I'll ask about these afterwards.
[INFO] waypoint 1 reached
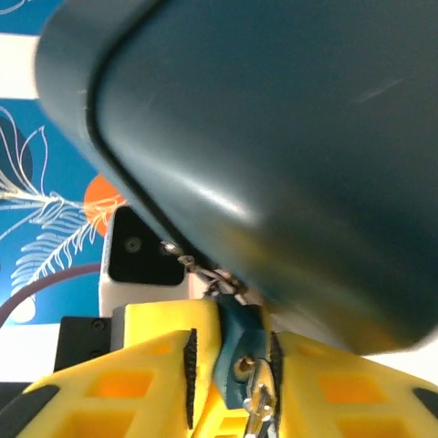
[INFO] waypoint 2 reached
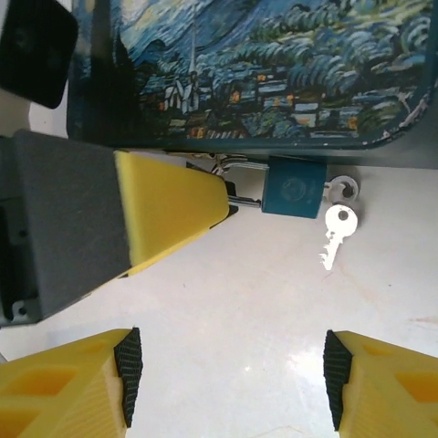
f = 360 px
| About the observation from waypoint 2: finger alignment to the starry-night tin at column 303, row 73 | 2 centimeters to the right; 6 centimeters up |
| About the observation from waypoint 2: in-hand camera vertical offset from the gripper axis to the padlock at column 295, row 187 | 2 centimeters up |
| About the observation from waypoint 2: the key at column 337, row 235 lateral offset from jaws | 5 centimeters to the right |
